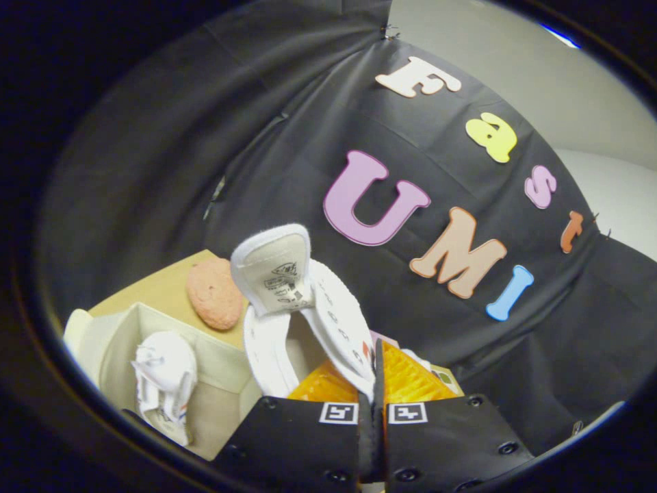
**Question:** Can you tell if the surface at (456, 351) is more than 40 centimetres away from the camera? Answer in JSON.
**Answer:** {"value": true}

